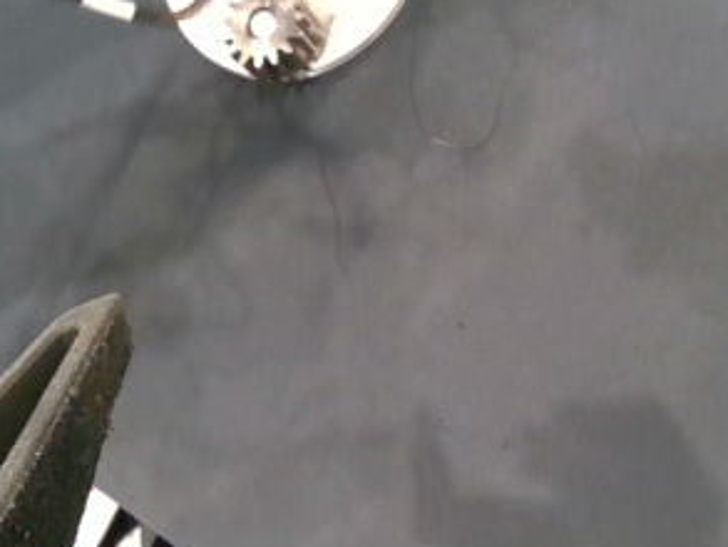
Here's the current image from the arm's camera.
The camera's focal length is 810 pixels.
the small silvery planetary gear seen at (272, 23) grip opening: 1.9 inches
the small silvery planetary gear seen at (272, 23) observed depth: 15.1 inches
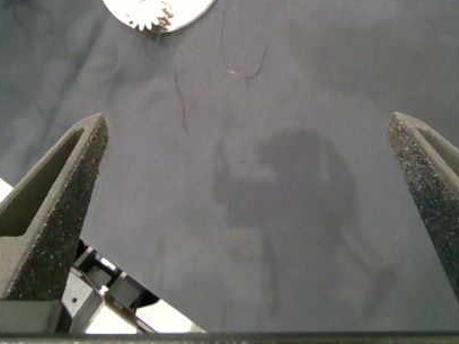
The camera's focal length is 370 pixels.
the small silvery planetary gear seen at (149, 18) observed depth: 13.6 inches
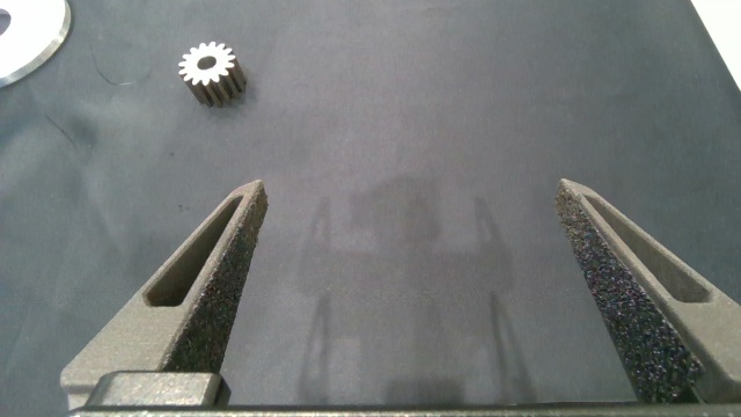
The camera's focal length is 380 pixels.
the small silvery planetary gear seen at (212, 74) observed depth: 10.6 inches
